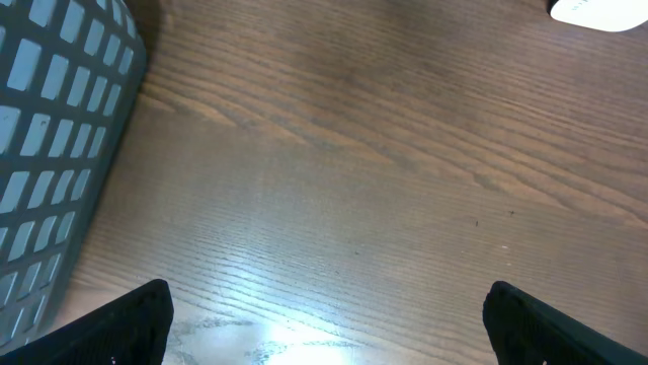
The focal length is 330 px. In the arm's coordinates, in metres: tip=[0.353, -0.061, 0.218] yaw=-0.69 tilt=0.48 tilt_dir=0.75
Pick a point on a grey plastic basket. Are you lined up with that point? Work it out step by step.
Grey plastic basket: pixel (73, 56)
Where the gripper would land: (308, 221)
Gap right in the picture ~ -0.151 m
Gap up in the picture ~ 0.112 m
Picture right, in the arm's axes = (cos(yaw), sin(yaw)) = (cos(-0.69), sin(-0.69)) = (0.771, -0.637)
Picture up, in the arm's axes = (-sin(yaw), cos(yaw)) = (0.637, 0.771)
Move = gap right * picture right + gap up * picture up = -0.151 * (0.771, -0.637) + 0.112 * (0.637, 0.771) = (-0.045, 0.183) m
Target = tip + move = (0.353, -0.061) + (-0.045, 0.183) = (0.308, 0.122) m
Distance to move = sqrt((-0.045)**2 + 0.183**2) = 0.188 m
Lined up (within 0.02 m)? 0.188 >= 0.02, so no
